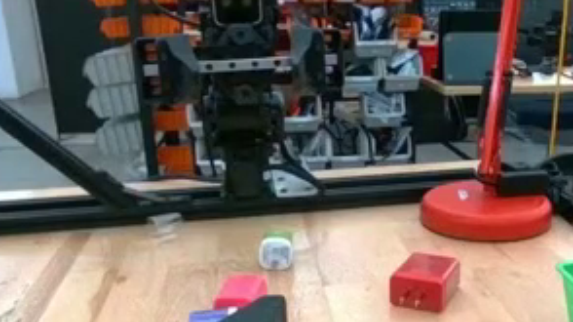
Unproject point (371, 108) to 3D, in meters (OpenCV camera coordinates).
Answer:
(0.317, -0.190, 2.312)

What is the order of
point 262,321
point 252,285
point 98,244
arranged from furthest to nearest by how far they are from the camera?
point 98,244 → point 252,285 → point 262,321

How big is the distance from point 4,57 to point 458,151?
3.56m

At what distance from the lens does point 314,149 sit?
2.38m

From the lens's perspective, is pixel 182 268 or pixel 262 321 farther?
pixel 182 268

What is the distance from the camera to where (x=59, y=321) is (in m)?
0.53

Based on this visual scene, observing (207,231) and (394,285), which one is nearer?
(394,285)

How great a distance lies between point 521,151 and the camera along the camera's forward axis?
326.4 centimetres

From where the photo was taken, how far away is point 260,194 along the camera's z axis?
29.80 inches

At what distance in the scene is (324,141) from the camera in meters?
2.37

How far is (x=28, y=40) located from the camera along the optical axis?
17.214 feet

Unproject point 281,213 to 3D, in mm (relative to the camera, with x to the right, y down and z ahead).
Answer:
(-3, 63, 745)

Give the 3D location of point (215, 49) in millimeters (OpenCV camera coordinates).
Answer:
(-62, -99, 597)

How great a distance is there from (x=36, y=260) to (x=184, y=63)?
255mm

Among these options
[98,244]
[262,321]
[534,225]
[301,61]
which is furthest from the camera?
[98,244]

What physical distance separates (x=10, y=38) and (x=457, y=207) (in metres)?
5.18

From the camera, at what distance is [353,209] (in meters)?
0.74

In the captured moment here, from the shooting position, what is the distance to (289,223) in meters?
0.71

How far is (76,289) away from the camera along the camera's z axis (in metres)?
0.58

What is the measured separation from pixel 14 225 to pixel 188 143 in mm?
2063

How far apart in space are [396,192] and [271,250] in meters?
0.23

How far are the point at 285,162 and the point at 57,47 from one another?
13.176 feet

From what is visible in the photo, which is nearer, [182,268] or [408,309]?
[408,309]
